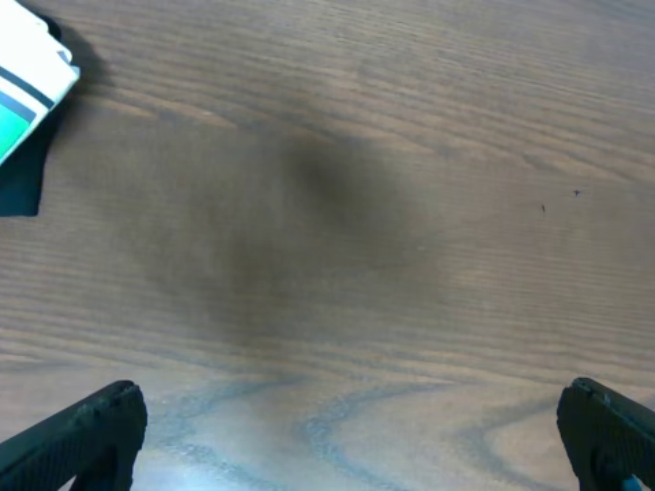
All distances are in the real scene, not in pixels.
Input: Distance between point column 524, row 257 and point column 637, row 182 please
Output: approximately 14.3 cm
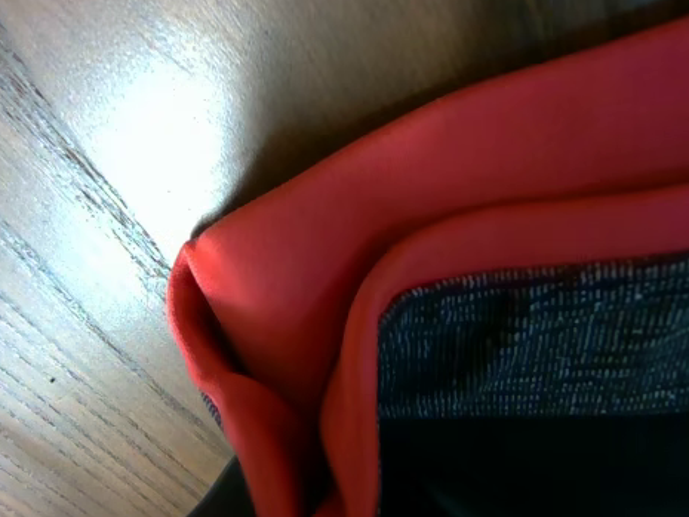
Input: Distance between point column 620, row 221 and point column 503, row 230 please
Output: approximately 1.6 cm
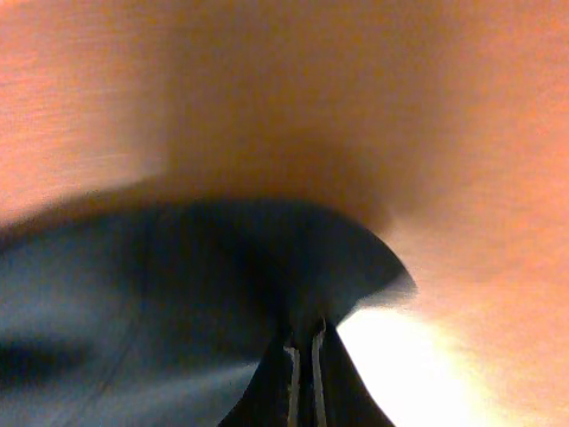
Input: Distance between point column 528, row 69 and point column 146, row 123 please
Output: approximately 8.9 cm
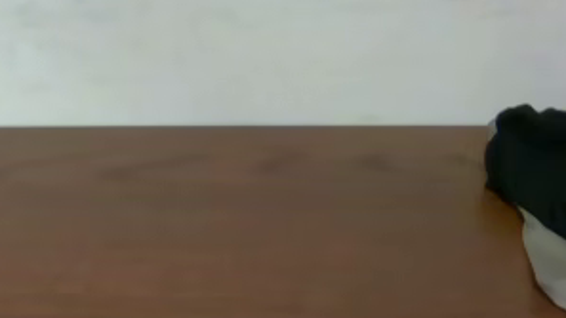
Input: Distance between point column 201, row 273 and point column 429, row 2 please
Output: approximately 31.2 cm
